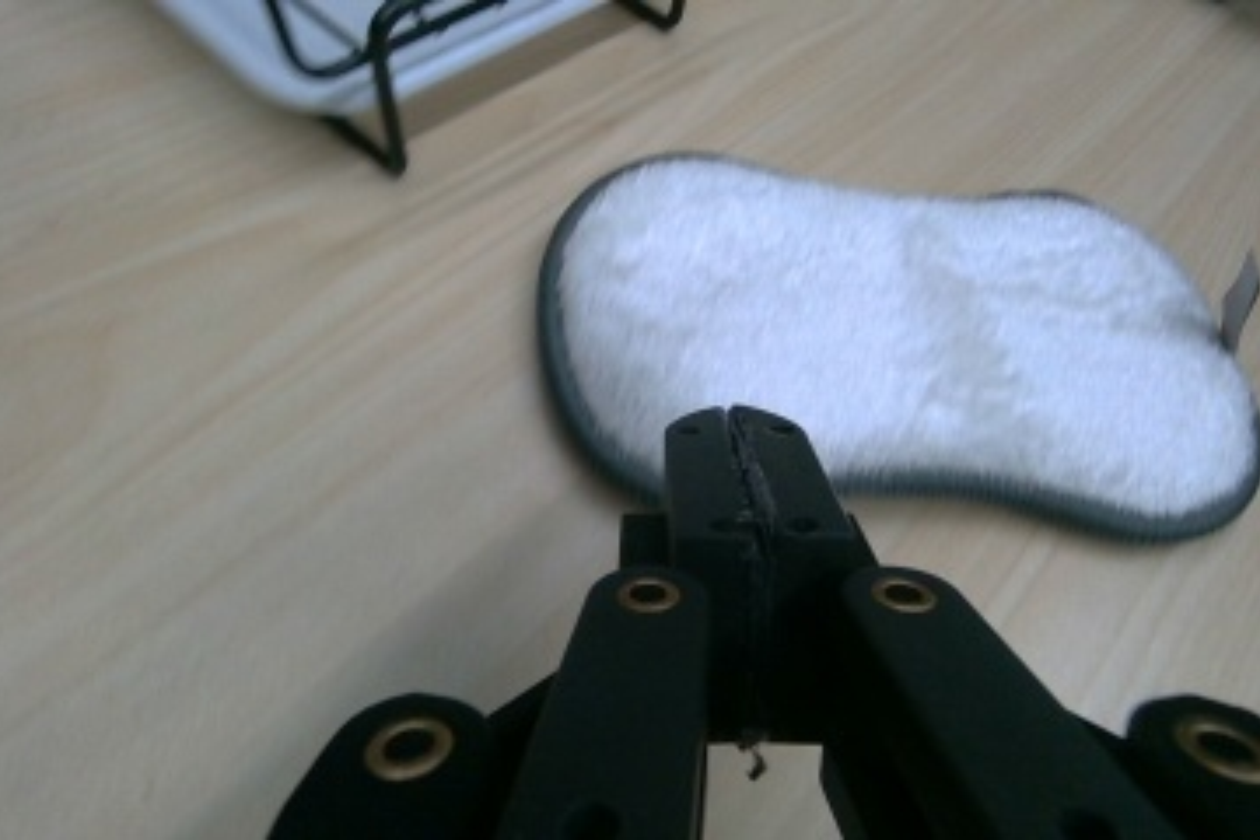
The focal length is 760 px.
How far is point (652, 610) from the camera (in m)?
0.07
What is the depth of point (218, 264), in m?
0.17
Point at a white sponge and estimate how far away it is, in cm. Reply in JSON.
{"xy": [978, 341], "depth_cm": 18.0}
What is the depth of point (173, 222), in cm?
17.4
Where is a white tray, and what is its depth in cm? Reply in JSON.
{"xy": [474, 43], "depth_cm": 18.4}
